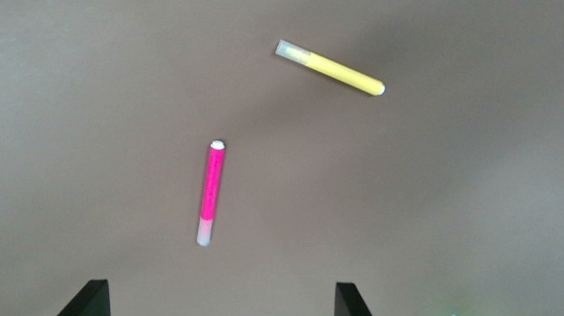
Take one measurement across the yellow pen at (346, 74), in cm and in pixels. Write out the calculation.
True size: about 13.4 cm
Edge pixels: (277, 45), (384, 91)
Size in the image = sqrt((384 - 277)^2 + (91 - 45)^2) = 116 px
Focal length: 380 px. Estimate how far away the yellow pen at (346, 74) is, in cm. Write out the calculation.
Distance from the camera = focal length * true size / size in the image = 380 * 13.4 / 116 = 43.9 cm
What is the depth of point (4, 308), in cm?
47.1
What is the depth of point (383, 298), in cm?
55.5
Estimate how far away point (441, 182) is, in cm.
49.8
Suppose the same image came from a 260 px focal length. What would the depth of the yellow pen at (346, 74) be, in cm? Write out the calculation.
Distance from the camera = focal length * true size / size in the image = 260 * 13.4 / 116 = 30.0 cm
